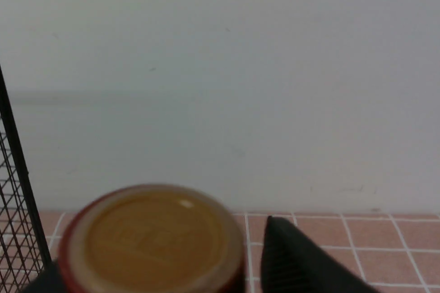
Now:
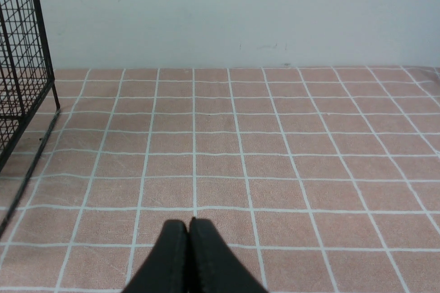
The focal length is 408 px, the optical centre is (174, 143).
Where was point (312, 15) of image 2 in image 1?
[416, 155]
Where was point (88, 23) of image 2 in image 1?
[109, 161]
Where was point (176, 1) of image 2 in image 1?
[226, 138]
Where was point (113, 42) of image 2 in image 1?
[141, 182]
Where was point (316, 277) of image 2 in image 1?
out of view
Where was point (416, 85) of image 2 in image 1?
out of view
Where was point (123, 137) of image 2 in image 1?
out of view
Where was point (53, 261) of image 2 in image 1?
out of view
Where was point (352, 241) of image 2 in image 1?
out of view
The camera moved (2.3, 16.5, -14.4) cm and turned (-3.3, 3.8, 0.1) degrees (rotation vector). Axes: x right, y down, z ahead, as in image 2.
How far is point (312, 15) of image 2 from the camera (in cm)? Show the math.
Same point in image 1: (416, 155)
Lens distortion: small
Without the rotation = (416, 155) rotated by (3.3, -3.8, -0.1) degrees = (381, 131)
Shift in y = 131 − 15 = 116 px
Pixels from centre = 131 − 143 = -12 px
Depth = (focal length × move down − pixels from centre × move ahead) / shift = (408 × 16.5 − (-12) × (-14.4)) / 116 = (6732 − 172.8) / 116 = 6559.2 / 116 = 56.5 cm
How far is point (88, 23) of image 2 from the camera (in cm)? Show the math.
Same point in image 1: (109, 161)
Lens distortion: small
Without the rotation = (109, 161) rotated by (3.3, -3.8, -0.1) degrees = (81, 138)
Shift in y = 138 − 23 = 115 px
Pixels from centre = 138 − 143 = -5 px
Depth = (focal length × move down − pixels from centre × move ahead) / shift = (408 × 16.5 − (-5) × (-14.4)) / 115 = (6732 − 72) / 115 = 6660 / 115 = 57.9 cm
